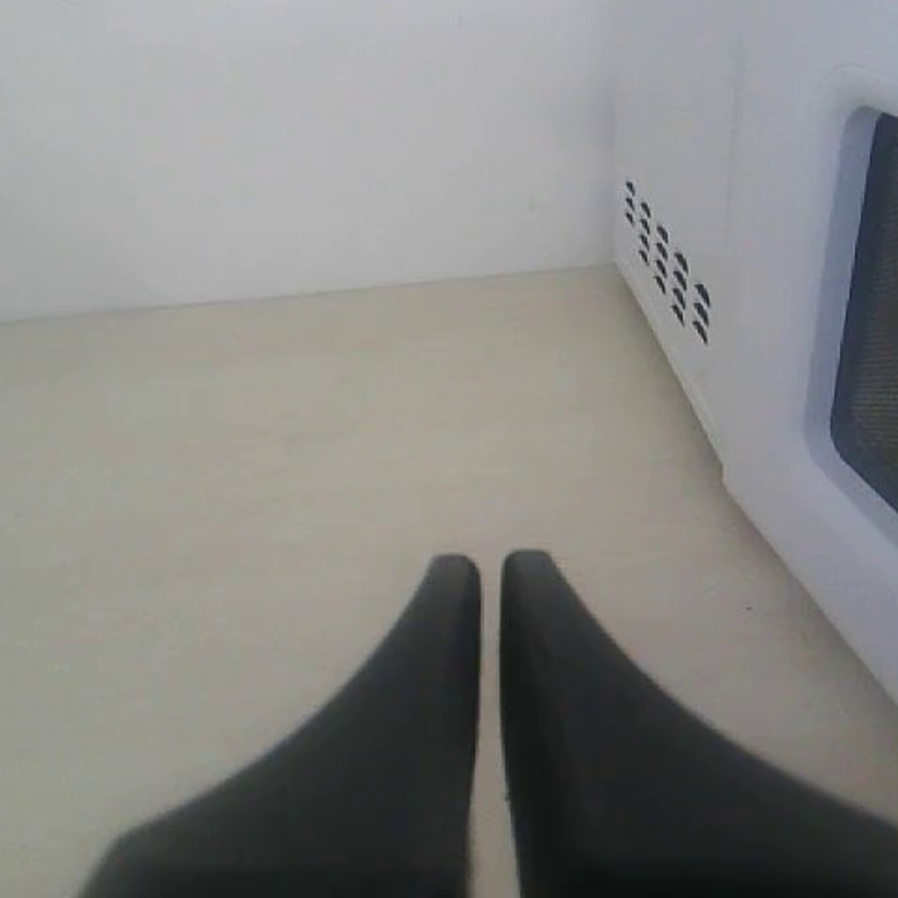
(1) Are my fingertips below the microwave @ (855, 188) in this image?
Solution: yes
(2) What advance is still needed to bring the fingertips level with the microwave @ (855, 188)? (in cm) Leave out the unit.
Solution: 20.8
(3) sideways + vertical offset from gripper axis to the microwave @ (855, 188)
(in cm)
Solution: 11.7 right / 3.3 up
